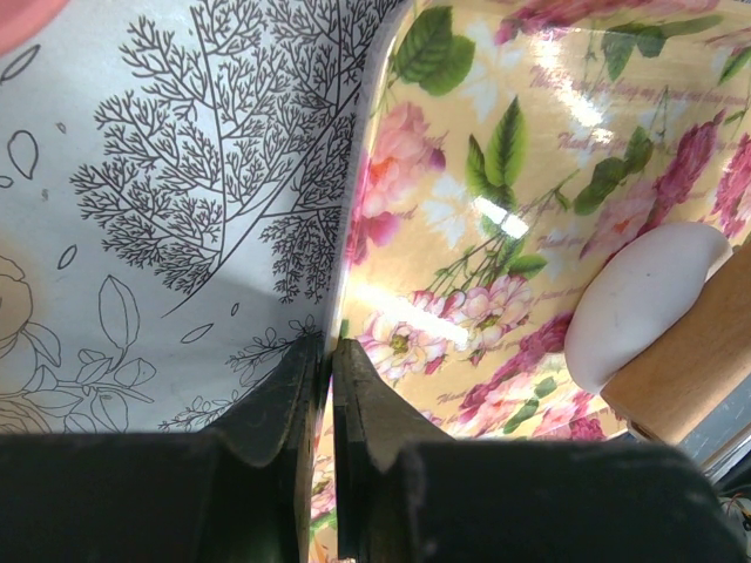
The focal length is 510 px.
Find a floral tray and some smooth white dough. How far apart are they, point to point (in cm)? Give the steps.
Floral tray: at (580, 122), depth ≈ 15.0 cm
Smooth white dough: at (642, 292), depth ≈ 19.3 cm
Gap across the image ≈ 6.8 cm
Depth gap = 19.3 - 15.0 = 4.3 cm
Distance = √(gap across the image² + depth gap²) = √(6.8² + 4.3²) = 8.0 cm
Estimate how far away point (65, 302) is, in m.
0.107
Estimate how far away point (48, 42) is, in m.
0.082
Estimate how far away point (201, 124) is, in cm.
10.1
